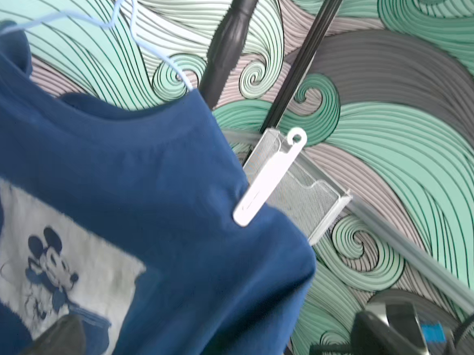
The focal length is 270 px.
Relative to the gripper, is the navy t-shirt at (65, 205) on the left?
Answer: yep
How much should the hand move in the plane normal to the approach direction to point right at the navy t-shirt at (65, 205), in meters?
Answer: left by 0.142 meters and down by 0.060 meters
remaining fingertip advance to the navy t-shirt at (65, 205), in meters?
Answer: ~0.152 meters
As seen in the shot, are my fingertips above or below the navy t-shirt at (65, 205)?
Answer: below
